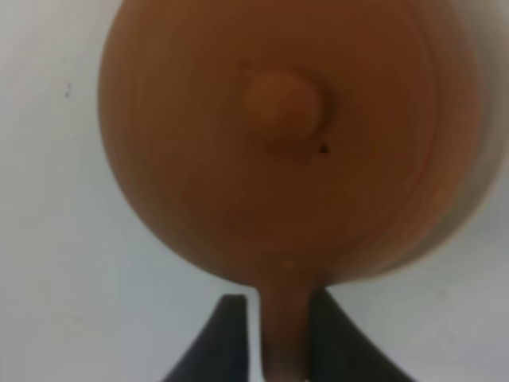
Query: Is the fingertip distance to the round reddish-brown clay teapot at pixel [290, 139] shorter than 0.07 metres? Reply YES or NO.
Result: YES
